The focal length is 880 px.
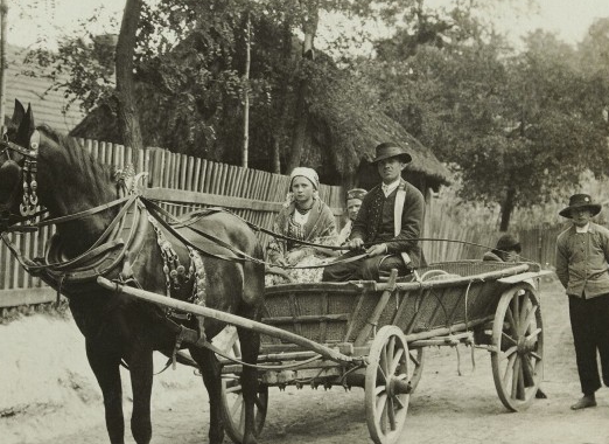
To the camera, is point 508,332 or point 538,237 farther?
point 538,237

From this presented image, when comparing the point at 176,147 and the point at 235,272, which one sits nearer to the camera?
the point at 235,272

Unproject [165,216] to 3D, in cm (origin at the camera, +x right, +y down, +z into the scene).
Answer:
(-89, -3, 559)

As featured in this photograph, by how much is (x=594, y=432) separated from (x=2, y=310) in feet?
16.5

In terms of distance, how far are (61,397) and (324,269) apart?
8.40 ft

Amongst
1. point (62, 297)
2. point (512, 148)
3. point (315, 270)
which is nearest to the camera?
point (315, 270)

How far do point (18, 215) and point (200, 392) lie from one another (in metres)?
5.08

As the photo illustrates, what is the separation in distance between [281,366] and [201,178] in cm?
470

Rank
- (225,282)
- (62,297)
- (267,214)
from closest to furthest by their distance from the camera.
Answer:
1. (225,282)
2. (62,297)
3. (267,214)

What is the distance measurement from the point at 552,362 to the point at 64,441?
634cm

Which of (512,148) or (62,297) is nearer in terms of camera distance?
(62,297)

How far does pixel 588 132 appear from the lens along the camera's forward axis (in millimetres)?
21822

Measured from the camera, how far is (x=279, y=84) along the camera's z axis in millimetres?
16679

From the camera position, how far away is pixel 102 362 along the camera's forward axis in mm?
4982

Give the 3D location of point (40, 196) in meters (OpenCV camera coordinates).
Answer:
(-1.43, -0.14, 4.73)

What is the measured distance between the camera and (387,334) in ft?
21.4

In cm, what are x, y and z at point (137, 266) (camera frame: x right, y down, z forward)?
(-96, 26, 502)

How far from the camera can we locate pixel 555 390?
30.0 ft

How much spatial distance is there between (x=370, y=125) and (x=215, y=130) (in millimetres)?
3164

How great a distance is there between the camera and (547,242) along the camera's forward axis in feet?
75.5

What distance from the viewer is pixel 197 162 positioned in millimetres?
10489

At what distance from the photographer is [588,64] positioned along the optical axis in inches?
933

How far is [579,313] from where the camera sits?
8350 mm
